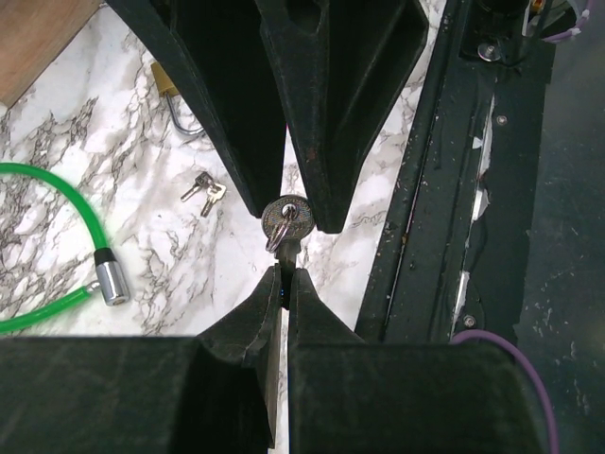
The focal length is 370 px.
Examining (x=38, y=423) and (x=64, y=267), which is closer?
(x=38, y=423)

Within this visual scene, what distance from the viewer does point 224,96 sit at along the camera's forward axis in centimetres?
11.8

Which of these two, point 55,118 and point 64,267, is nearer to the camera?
point 64,267

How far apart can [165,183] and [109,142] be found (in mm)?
92

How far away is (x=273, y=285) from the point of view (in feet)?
0.399

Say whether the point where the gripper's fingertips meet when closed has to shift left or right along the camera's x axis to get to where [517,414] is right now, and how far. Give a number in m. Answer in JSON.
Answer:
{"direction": "right", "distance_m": 0.024}

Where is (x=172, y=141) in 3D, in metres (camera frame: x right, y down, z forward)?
(-0.154, -0.105, 0.430)

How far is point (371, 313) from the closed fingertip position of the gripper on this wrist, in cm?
24.0

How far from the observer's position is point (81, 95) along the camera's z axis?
1.484ft

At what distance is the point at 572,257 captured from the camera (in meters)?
0.379

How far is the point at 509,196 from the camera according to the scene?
40.2 centimetres

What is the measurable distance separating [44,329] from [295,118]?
38.4 cm

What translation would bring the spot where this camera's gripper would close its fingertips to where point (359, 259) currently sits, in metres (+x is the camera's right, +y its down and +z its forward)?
(0.063, 0.010, 0.233)

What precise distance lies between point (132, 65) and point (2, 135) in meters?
0.173

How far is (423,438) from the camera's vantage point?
2.8cm

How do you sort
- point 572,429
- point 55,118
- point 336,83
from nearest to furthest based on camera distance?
point 336,83 < point 572,429 < point 55,118

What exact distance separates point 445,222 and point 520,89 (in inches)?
8.06

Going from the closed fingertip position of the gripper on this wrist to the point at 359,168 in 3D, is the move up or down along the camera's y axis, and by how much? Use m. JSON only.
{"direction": "up", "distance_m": 0.042}

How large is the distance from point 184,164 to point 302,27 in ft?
1.190

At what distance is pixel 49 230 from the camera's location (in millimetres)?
396

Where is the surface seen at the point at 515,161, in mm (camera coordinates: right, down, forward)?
(238, -80, 415)

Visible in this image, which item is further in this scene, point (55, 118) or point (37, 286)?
point (55, 118)

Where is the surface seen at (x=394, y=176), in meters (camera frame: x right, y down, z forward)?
(0.100, -0.061, 0.413)

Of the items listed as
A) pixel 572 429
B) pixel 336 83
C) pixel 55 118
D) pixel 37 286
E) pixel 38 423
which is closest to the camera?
pixel 38 423

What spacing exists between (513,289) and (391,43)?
0.325 m

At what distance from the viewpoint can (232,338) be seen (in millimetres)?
80

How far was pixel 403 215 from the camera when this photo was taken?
400mm
